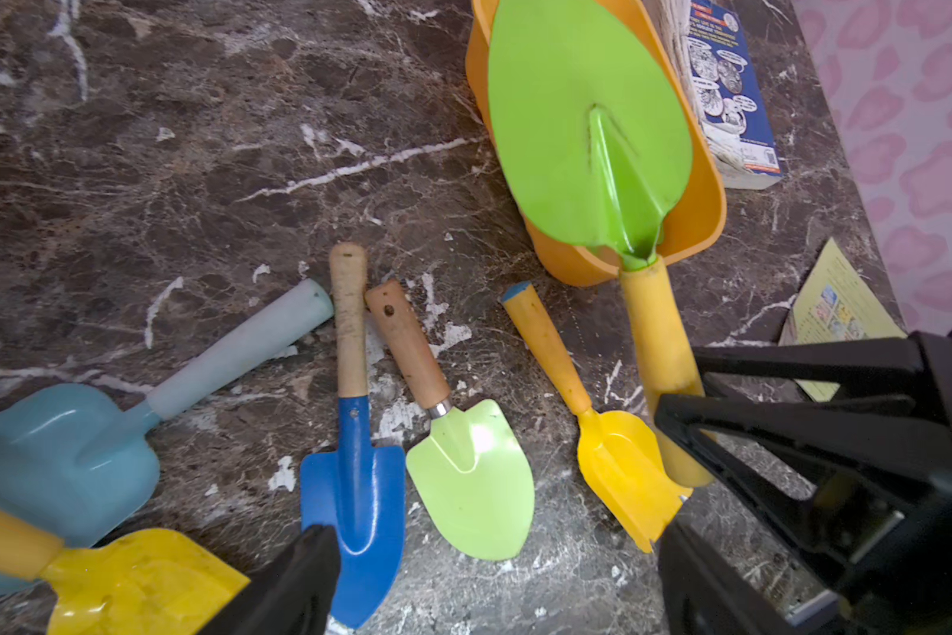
Operator: What distance along the pointing axis separates the jaws from the light blue plastic scoop at x=54, y=459? A rough figure will do. Write numbers in words.
Robot: eight centimetres
Operator: The gripper must shift which way to line up with the light blue plastic scoop at x=54, y=459, left or right?
Robot: left
